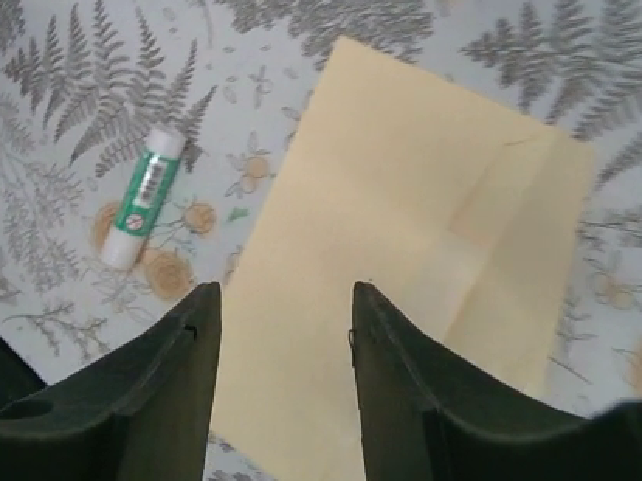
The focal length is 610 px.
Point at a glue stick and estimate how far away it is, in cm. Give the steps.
Pixel: (157, 168)
Endpoints: (115, 268), (172, 128)
Apparent size = sqrt((172 - 115)**2 + (268 - 128)**2) = 151 px
True size ~ 8.4 cm
Depth = focal length * true size / apparent size = 610 * 8.4 / 151 = 33.9 cm
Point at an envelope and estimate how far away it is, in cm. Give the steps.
Pixel: (419, 188)
Endpoints: (248, 243), (543, 374)
Apparent size = sqrt((543 - 248)**2 + (374 - 243)**2) = 323 px
True size ~ 15.4 cm
Depth = focal length * true size / apparent size = 610 * 15.4 / 323 = 29.1 cm
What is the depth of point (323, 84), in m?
0.300
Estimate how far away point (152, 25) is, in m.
0.338
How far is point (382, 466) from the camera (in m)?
0.103
